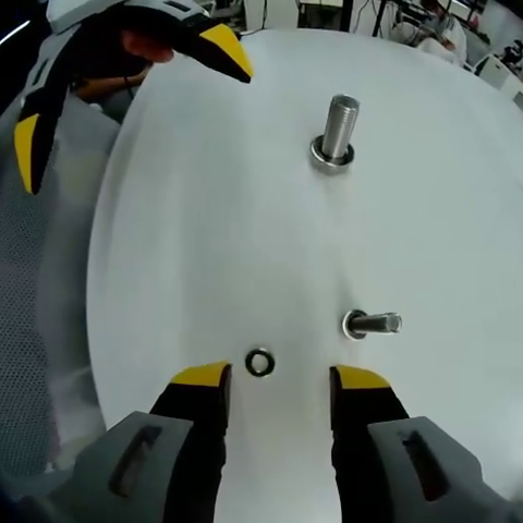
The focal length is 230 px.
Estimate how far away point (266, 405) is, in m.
0.133
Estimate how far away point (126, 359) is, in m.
0.144
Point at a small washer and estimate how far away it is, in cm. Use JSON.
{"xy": [258, 351], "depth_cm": 14.2}
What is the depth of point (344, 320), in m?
0.141
